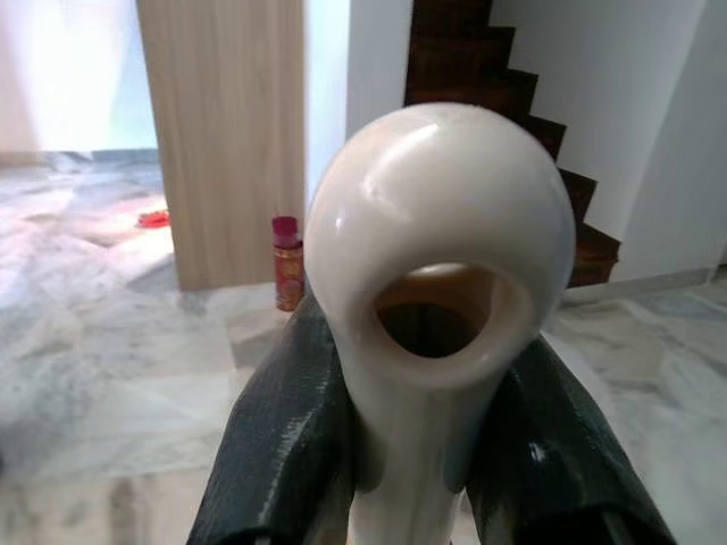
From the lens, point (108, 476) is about 941 mm away.
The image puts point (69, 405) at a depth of 1088 mm.
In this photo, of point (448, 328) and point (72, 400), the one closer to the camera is point (448, 328).
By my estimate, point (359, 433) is 67 mm from the camera.
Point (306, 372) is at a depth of 64 mm.
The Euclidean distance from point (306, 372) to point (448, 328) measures 21 mm.
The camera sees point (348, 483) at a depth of 66 mm.
